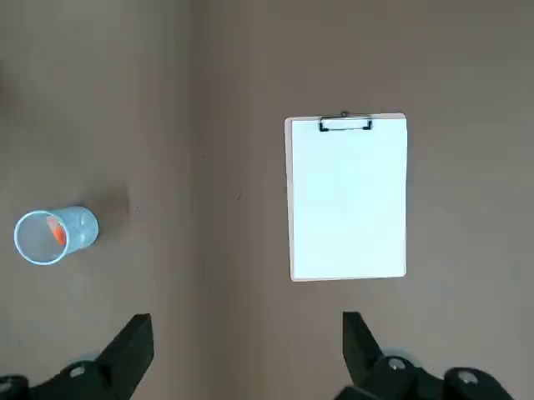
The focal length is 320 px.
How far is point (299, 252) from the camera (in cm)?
61.5
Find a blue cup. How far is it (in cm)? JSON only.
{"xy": [54, 236], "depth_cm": 57.7}
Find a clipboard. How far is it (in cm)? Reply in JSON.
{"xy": [348, 198], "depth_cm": 60.4}
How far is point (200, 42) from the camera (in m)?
0.579
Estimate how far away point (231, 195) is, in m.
0.606
